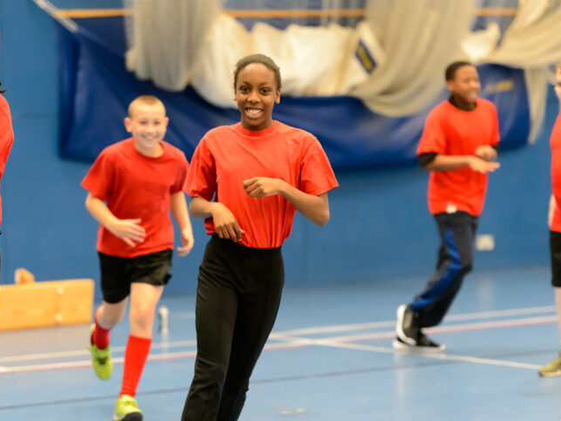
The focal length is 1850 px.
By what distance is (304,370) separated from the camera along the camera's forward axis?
38.2ft

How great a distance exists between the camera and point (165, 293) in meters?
17.4

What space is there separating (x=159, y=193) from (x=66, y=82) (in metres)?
6.53

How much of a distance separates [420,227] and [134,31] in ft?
16.1

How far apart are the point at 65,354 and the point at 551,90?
9.23 m

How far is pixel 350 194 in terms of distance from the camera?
741 inches

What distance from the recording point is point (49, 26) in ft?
52.9

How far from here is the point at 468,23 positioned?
1778 cm

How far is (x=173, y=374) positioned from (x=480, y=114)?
3008 mm

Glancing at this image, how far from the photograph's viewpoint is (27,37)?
1602cm

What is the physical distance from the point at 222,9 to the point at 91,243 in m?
2.43

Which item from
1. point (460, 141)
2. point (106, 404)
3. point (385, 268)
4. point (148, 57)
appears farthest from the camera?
point (385, 268)

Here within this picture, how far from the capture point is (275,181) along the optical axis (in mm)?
6769

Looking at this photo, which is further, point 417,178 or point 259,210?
point 417,178

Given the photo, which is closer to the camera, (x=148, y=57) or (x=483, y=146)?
(x=483, y=146)

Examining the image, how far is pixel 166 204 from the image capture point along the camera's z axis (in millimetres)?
10036

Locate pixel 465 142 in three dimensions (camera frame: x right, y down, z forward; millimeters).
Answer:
(1257, -463, 12605)

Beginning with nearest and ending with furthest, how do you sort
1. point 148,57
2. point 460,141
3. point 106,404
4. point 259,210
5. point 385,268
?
point 259,210 → point 106,404 → point 460,141 → point 148,57 → point 385,268

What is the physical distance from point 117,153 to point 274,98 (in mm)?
2797

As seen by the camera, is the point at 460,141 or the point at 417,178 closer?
the point at 460,141

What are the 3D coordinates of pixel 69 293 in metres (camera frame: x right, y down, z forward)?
(-1.69, 0.66, 14.84)

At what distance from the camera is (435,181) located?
1273 cm

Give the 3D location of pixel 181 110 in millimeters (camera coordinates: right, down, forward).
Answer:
(-912, -912, 16950)
